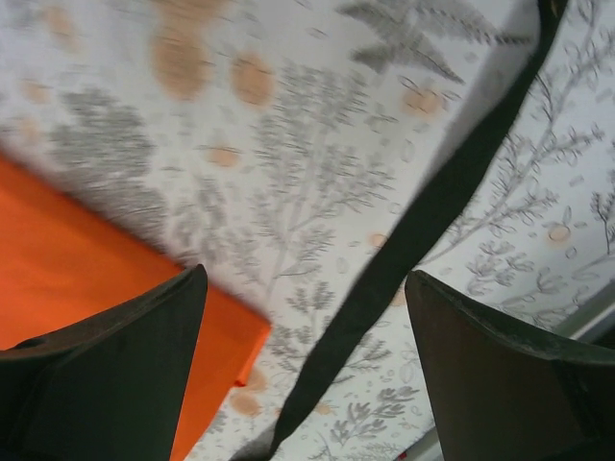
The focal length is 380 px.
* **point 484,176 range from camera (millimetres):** 181
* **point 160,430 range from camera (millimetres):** 106
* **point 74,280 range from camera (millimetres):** 231
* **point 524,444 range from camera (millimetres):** 71
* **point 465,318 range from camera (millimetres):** 95
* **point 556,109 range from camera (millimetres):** 159
